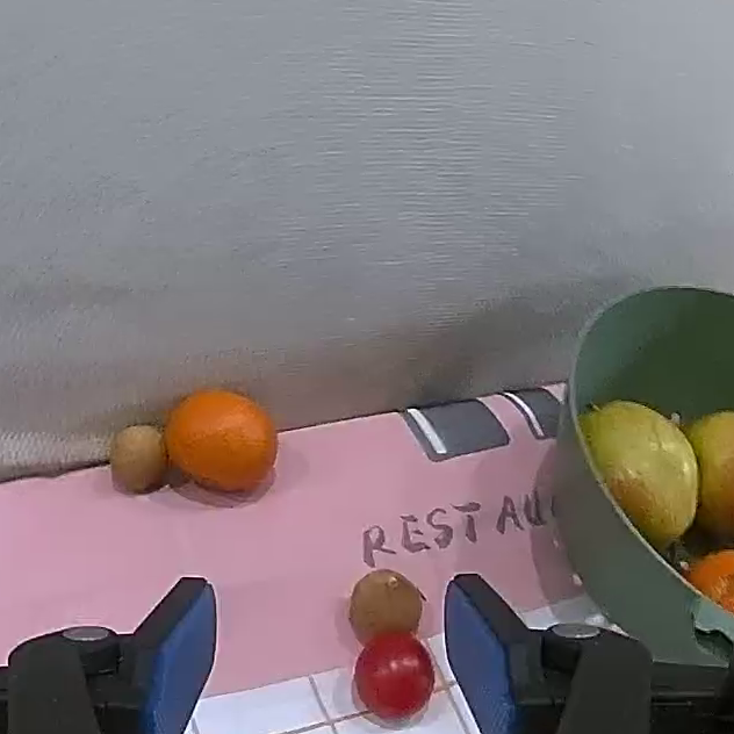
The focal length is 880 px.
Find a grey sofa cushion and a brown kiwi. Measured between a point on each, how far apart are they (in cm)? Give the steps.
Grey sofa cushion: at (151, 80), depth ≈ 28.2 cm
Brown kiwi: at (386, 603), depth ≈ 29.7 cm
Offset in the image plane ≈ 19.5 cm
Depth offset = 29.7 - 28.2 = 1.5 cm
Straight-line distance = √(offset in the image plane² + depth offset²) = √(19.5² + 1.5²) = 19.6 cm
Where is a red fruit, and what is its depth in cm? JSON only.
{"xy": [395, 675], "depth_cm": 27.4}
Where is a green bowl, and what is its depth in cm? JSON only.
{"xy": [627, 336], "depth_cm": 38.1}
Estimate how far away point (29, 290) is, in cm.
30.5
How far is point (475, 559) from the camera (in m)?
0.340
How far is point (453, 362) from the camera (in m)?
0.404
